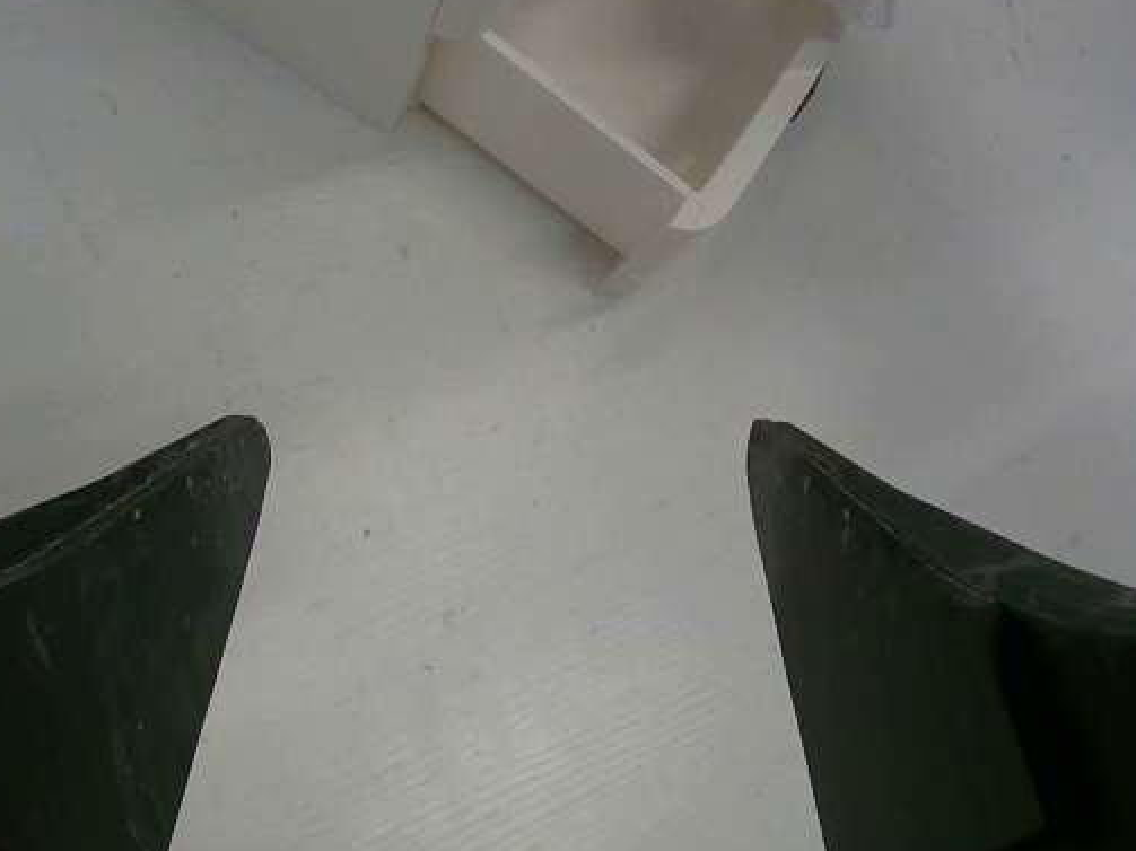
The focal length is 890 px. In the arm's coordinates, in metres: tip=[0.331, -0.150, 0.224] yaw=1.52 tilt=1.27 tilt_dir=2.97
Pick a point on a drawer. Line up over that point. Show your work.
Drawer: at (653, 5)
Going straight down, the gripper lands at: (334, 572)
Error right in the picture: about 0.138 m
Error up in the picture: about 0.291 m
Picture right, in the arm's axes = (cos(yaw), sin(yaw)) = (cos(1.52), sin(1.52)) = (0.051, 0.999)
Picture up, in the arm's axes = (-sin(yaw), cos(yaw)) = (-0.999, 0.051)
Move = error right * picture right + error up * picture up = 0.138 * (0.051, 0.999) + 0.291 * (-0.999, 0.051) = (-0.284, 0.153) m
Goal = tip + move = (0.331, -0.150) + (-0.284, 0.153) = (0.047, 0.003) m
Distance to move = sqrt((-0.284)^2 + 0.153^2) = 0.323 m
Lined up to begin with (within 0.02 m)? 0.323 >= 0.02, so no
